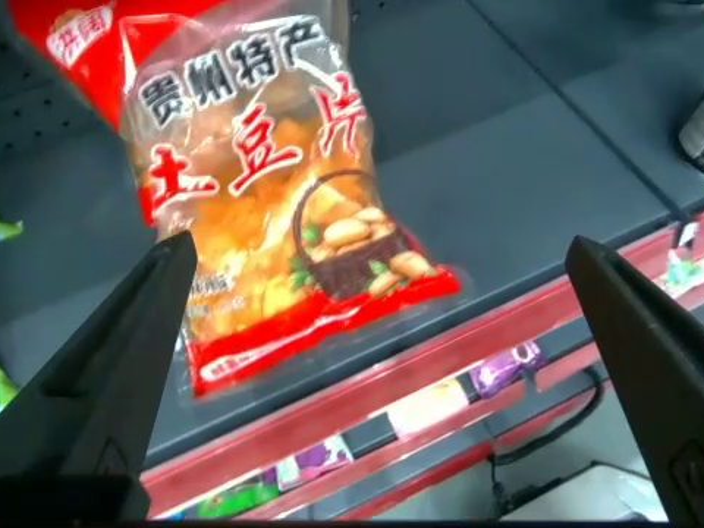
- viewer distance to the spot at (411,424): 679 mm
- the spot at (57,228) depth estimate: 382 mm
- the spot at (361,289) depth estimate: 294 mm
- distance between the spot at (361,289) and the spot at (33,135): 328 mm
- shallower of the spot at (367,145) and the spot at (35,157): The spot at (367,145)
